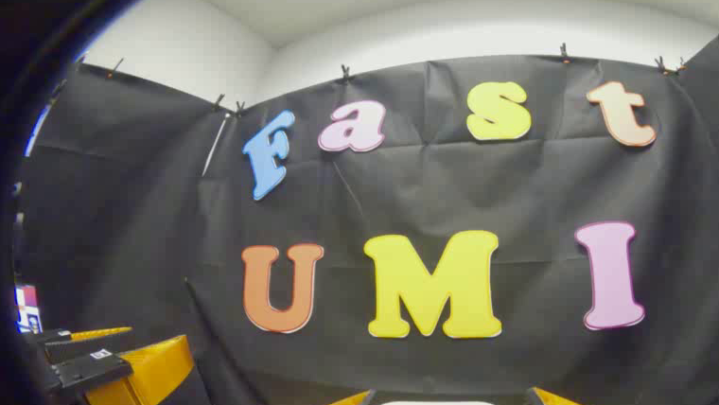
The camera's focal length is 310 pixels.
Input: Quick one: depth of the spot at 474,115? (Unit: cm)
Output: about 85.4 cm
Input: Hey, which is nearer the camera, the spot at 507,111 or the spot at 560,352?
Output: the spot at 560,352
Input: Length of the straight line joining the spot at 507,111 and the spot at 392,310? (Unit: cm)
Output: about 71.9 cm
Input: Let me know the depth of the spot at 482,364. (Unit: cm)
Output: about 57.8 cm
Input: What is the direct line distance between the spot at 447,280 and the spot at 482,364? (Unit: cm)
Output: about 24.7 cm
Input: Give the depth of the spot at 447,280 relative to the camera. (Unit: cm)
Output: about 68.9 cm
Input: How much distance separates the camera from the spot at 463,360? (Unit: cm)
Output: about 60.0 cm
